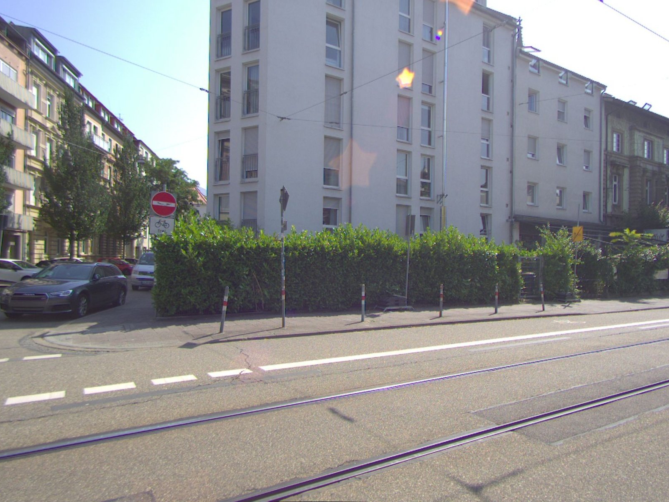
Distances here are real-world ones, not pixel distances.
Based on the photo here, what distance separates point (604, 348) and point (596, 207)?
92.7 feet

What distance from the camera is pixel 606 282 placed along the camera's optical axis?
20558 millimetres

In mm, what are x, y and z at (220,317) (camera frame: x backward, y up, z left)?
(-8375, -1317, 2353)

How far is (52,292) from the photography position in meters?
9.98

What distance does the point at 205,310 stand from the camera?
1027 centimetres

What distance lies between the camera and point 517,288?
1670 cm

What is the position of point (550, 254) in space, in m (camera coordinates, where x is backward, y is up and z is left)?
(-18.32, -0.14, -9.42)

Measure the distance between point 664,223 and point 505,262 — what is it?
1865 centimetres

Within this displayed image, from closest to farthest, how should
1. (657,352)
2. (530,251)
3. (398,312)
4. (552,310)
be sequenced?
(657,352)
(398,312)
(552,310)
(530,251)

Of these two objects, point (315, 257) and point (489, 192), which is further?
point (489, 192)

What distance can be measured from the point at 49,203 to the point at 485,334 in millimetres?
30055

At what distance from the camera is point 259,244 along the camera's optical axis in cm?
1093

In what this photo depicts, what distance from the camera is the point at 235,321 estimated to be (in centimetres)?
932

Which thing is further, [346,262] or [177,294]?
[346,262]

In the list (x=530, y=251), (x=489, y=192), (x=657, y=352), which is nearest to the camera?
(x=657, y=352)

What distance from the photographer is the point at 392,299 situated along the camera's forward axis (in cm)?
1259

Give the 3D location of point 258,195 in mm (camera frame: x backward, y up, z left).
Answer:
(-17239, 2236, 3213)

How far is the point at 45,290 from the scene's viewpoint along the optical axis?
388 inches

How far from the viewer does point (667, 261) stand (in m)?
23.6

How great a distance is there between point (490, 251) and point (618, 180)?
24534 mm

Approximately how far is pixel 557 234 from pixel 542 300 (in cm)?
664

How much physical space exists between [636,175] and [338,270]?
3289 centimetres

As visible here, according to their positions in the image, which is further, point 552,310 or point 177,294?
point 552,310
